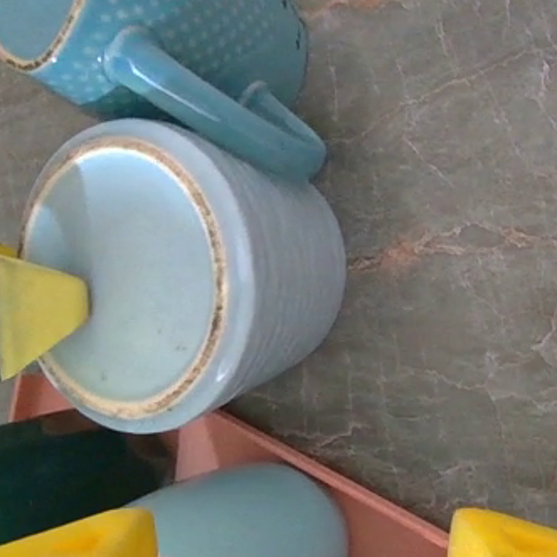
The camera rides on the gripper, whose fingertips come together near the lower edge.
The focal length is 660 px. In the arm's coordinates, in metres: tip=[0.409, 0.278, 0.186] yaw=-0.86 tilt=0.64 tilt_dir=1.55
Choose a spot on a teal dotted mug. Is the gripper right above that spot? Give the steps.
Teal dotted mug: at (162, 12)
Where the gripper would land: (526, 373)
Gap right in the image ≈ -0.092 m
Gap up in the image ≈ 0.116 m
Image right, in the arm's axes = (cos(yaw), sin(yaw)) = (cos(-0.86), sin(-0.86)) = (0.652, -0.758)
Image up, in the arm's axes = (-sin(yaw), cos(yaw)) = (0.758, 0.652)
Move = gap right × image right + gap up × image up = -0.092 × (0.652, -0.758) + 0.116 × (0.758, 0.652) = (0.028, 0.145) m
New position = tip + move = (0.409, 0.278) + (0.028, 0.145) = (0.437, 0.423) m
Distance to move = √(0.028² + 0.145²) = 0.148 m
Lined up (within 0.02 m)? 0.148 ≥ 0.02, so no
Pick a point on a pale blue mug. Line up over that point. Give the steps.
Pale blue mug: at (184, 275)
Where the gripper would land: (526, 373)
Gap right in the image ≈ -0.083 m
Gap up in the image ≈ 0.036 m
Image right, in the arm's axes = (cos(yaw), sin(yaw)) = (cos(-0.86), sin(-0.86)) = (0.652, -0.758)
Image up, in the arm's axes = (-sin(yaw), cos(yaw)) = (0.758, 0.652)
Move = gap right × image right + gap up × image up = -0.083 × (0.652, -0.758) + 0.036 × (0.758, 0.652) = (-0.027, 0.086) m
New position = tip + move = (0.409, 0.278) + (-0.027, 0.086) = (0.382, 0.364) m
Distance to move = √((-0.027)² + 0.086²) = 0.090 m
Lined up already (within 0.02 m)? 0.090 ≥ 0.02, so no
